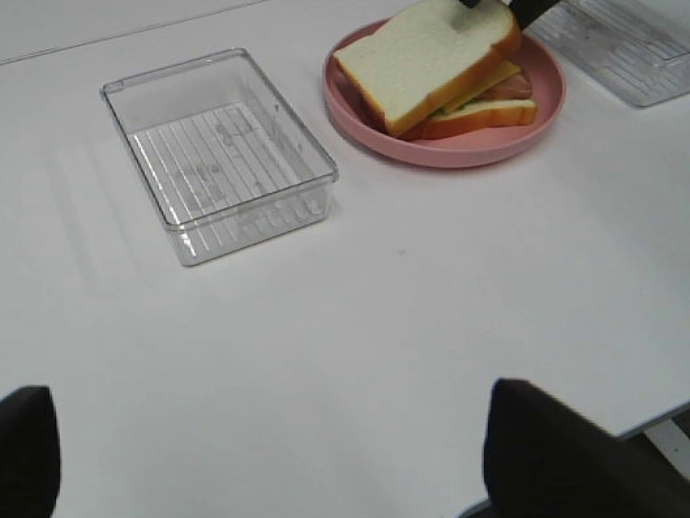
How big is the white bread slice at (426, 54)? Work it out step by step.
True size ≈ 13.6 cm
Edge pixels: (364, 96), (503, 3)
Size in the image = √((503 - 364)² + (96 - 3)²) = 167 px
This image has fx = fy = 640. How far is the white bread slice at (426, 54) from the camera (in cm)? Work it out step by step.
Distance from the camera = focal length · true size / size in the image = 640 · 13.6 / 167 = 52.1 cm
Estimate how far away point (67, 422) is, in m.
0.397
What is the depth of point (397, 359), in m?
0.418
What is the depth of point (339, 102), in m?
0.578
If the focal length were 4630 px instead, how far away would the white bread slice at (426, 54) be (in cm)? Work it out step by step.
Distance from the camera = focal length · true size / size in the image = 4630 · 13.6 / 167 = 377.1 cm
